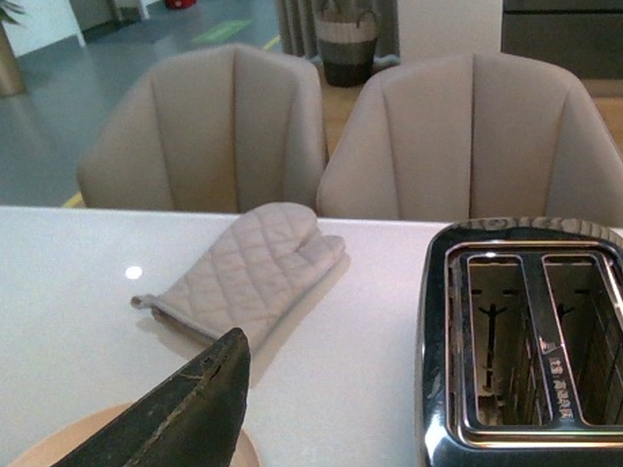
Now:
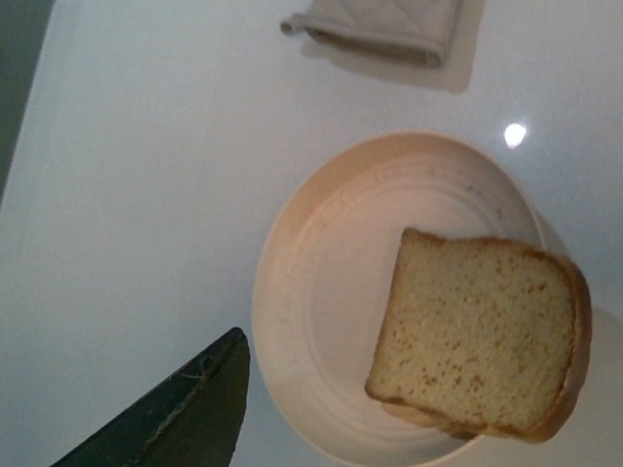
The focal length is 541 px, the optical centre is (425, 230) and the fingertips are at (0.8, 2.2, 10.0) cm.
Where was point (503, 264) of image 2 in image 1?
out of view
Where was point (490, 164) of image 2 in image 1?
[247, 439]
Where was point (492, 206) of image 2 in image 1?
out of view
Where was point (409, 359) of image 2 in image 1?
out of view
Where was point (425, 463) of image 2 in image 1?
out of view
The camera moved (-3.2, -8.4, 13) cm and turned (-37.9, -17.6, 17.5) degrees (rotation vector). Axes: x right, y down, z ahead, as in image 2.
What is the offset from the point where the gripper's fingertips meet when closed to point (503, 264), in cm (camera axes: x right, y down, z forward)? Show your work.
Match in image 1: out of view, so can't triangulate
Estimated depth ≈ 30.9 cm
Right of the camera = (x − centre x) × depth ÷ focal length = (503 − 425) × 30.9 ÷ 541 = 4.5 cm
Down from the camera = (y − centre y) × depth ÷ focal length = (264 − 230) × 30.9 ÷ 541 = 1.9 cm
From the fingertips = (right, down, depth) − fingertips = (4.5, 1.9, 30.9) − (0.8, 2.2, 10.0) = (3.7, -0.3, 20.9) cm
Between the fingers? no
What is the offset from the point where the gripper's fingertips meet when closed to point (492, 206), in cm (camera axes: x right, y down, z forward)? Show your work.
Match in image 1: out of view, so can't triangulate
Estimated depth ≈ 36.4 cm
Right of the camera = (x − centre x) × depth ÷ focal length = (492 − 425) × 36.4 ÷ 541 = 4.5 cm
Down from the camera = (y − centre y) × depth ÷ focal length = (206 − 230) × 36.4 ÷ 541 = -1.6 cm
From the fingertips = (right, down, depth) − fingertips = (4.5, -1.6, 36.4) − (0.8, 2.2, 10.0) = (3.7, -3.8, 26.4) cm
Between the fingers? no
